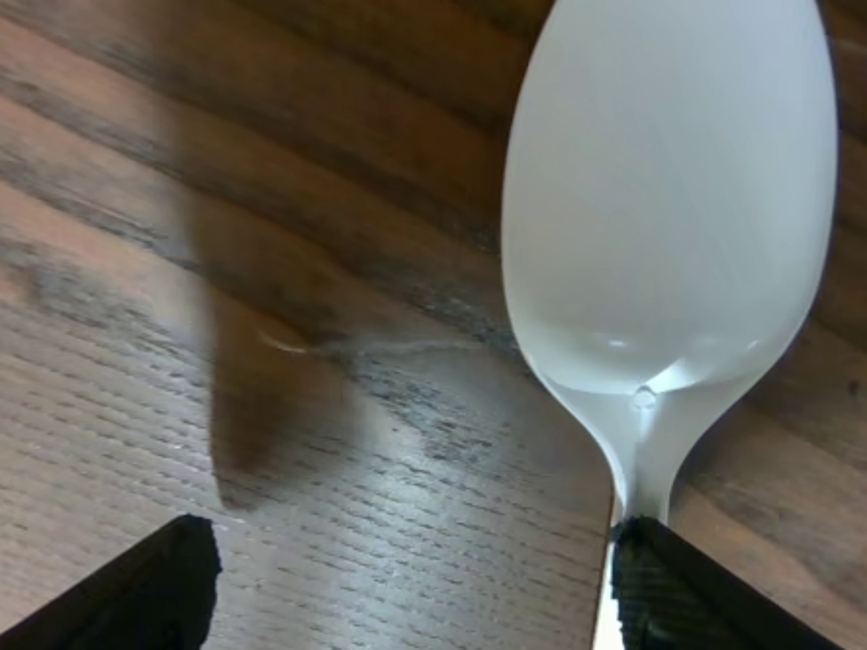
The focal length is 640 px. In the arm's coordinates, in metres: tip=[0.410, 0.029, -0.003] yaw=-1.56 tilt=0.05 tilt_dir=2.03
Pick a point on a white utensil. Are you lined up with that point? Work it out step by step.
White utensil: pixel (674, 147)
Where the gripper would land: (403, 516)
Error right in the picture ~ 0.030 m
Error up in the picture ~ 0.060 m
Picture right, in the arm's axes = (cos(yaw), sin(yaw)) = (cos(-1.56), sin(-1.56)) = (0.011, -1.000)
Picture up, in the arm's axes = (-sin(yaw), cos(yaw)) = (1.000, 0.011)
Move = error right * picture right + error up * picture up = 0.030 * (0.011, -1.000) + 0.060 * (1.000, 0.011) = (0.060, -0.029) m
Goal = tip + move = (0.410, 0.029) + (0.060, -0.029) = (0.470, 0.000) m
Length of the move = sqrt(0.060**2 + (-0.029)**2) = 0.067 m
Lined up (within 0.02 m)? 0.067 >= 0.02, so no
